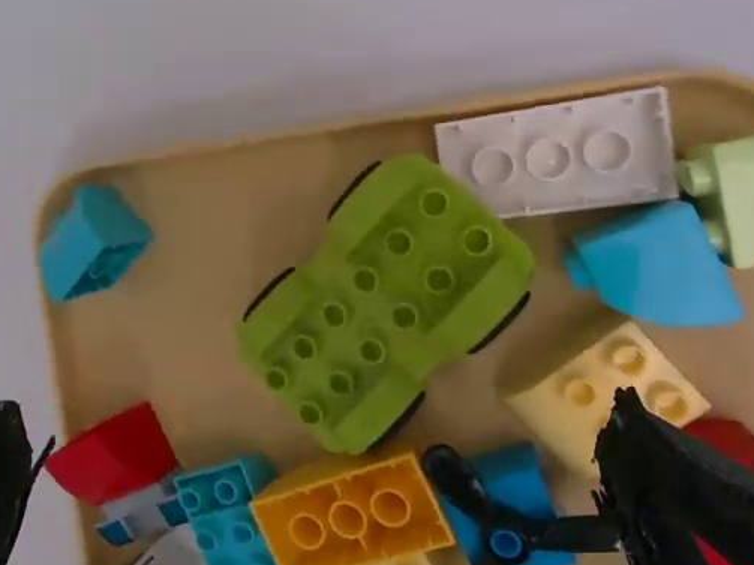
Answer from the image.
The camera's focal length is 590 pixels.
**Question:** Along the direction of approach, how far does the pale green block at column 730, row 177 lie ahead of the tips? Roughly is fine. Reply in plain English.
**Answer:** Looks like 65 mm.

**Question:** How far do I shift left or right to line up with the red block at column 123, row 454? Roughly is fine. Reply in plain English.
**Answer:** Roughly 72 mm to the left for the red block at column 123, row 454.

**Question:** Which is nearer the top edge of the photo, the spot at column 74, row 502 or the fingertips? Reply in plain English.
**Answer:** The fingertips are nearer the top of the photo than the spot at column 74, row 502.

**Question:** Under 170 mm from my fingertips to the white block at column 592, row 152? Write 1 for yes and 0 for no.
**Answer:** 1

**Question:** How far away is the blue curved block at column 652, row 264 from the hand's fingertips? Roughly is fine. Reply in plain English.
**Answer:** Roughly 109 mm.

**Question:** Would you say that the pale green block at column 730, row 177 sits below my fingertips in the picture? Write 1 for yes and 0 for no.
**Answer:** 0.

